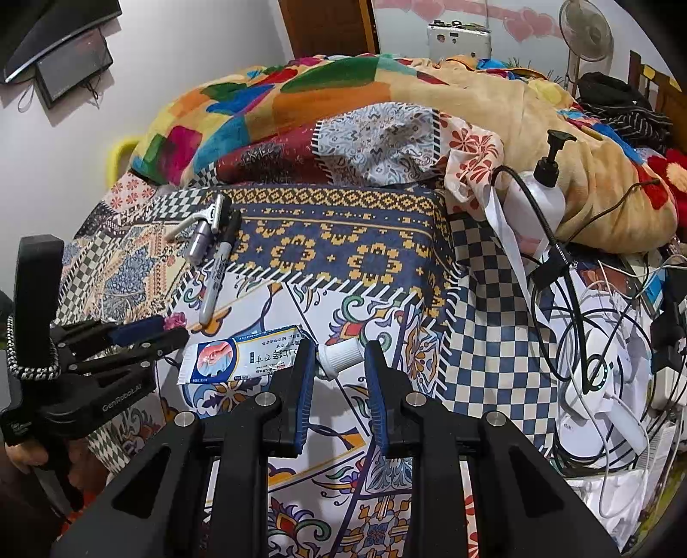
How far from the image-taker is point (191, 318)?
20.8cm

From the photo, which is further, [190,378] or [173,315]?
[173,315]

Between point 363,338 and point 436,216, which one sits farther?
point 436,216

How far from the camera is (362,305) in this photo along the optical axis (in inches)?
7.24

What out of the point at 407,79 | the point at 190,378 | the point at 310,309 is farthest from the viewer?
the point at 407,79

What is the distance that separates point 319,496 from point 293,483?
0.059ft

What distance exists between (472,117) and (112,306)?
50.8cm

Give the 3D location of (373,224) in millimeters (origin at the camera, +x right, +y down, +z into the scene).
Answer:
(33, -51, 225)

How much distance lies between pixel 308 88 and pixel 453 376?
1.383 feet

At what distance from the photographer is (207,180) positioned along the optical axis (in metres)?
0.43

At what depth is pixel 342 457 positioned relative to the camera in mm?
130

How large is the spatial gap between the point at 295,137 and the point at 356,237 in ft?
0.68

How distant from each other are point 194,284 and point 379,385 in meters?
0.21

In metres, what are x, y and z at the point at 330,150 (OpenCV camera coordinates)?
(-0.007, -0.166, 0.299)

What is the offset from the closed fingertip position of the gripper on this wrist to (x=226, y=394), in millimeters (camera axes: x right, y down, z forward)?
(-78, 42, 36)

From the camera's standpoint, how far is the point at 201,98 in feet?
1.73

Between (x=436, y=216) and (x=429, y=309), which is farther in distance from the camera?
(x=436, y=216)

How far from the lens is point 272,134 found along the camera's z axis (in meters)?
0.35

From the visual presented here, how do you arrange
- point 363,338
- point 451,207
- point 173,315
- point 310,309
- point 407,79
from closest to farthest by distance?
1. point 363,338
2. point 310,309
3. point 173,315
4. point 451,207
5. point 407,79

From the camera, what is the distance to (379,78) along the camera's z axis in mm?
314

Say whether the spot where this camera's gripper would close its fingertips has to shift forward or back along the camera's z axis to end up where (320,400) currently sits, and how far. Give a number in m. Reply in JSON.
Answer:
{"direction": "forward", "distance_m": 0.023}

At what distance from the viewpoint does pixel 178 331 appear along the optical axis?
0.600 ft

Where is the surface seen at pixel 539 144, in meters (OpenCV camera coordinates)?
(0.252, -0.172, 0.219)

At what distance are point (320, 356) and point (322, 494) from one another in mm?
90

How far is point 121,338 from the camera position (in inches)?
6.13

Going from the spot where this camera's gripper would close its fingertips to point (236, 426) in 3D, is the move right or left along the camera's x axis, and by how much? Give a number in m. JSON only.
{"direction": "left", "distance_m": 0.029}

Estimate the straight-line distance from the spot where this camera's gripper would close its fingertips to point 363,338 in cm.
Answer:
4.4
